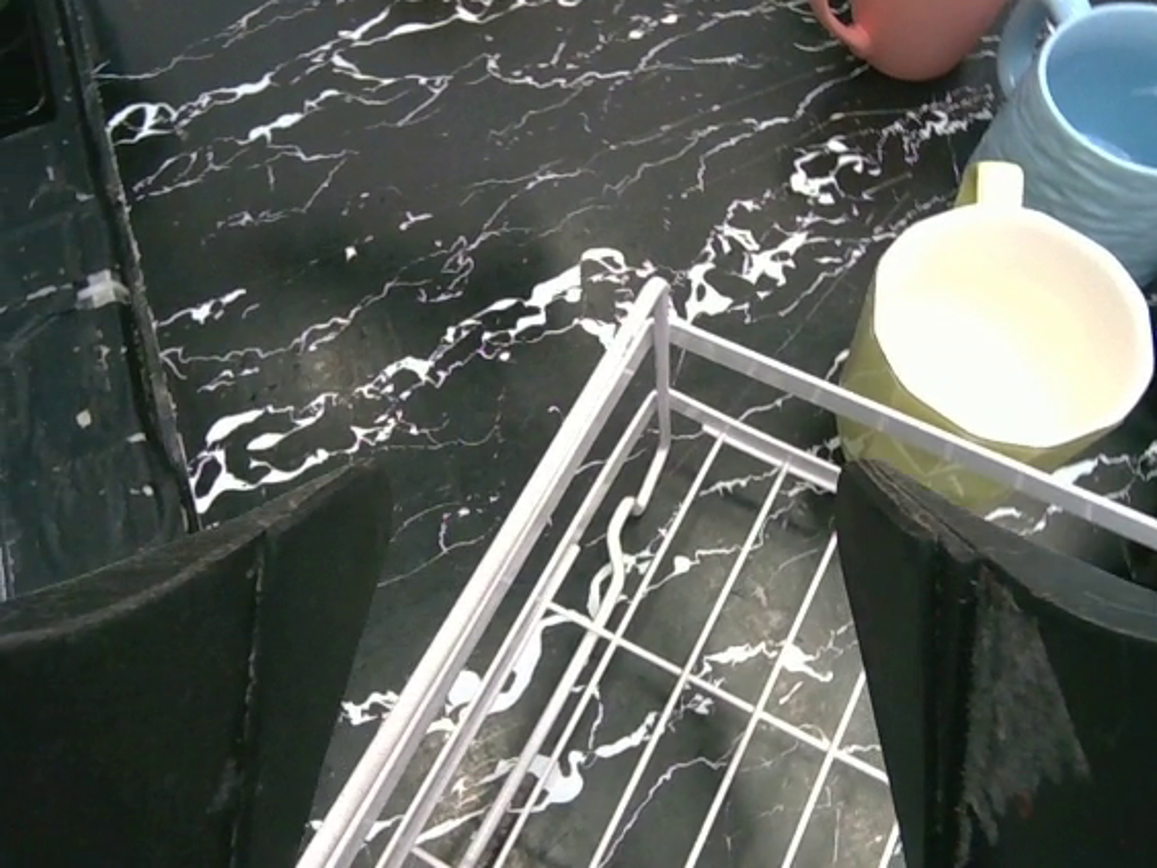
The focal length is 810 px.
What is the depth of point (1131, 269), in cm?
34.1
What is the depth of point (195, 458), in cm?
34.8
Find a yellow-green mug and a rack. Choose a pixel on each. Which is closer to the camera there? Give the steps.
Yellow-green mug: at (1006, 333), depth ≈ 23.8 cm
Rack: at (399, 733), depth ≈ 16.9 cm
Depths: 16.9 < 23.8
Closer: rack
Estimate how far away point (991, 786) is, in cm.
9.0
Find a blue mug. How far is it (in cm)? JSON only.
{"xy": [1137, 117], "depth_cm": 35.0}
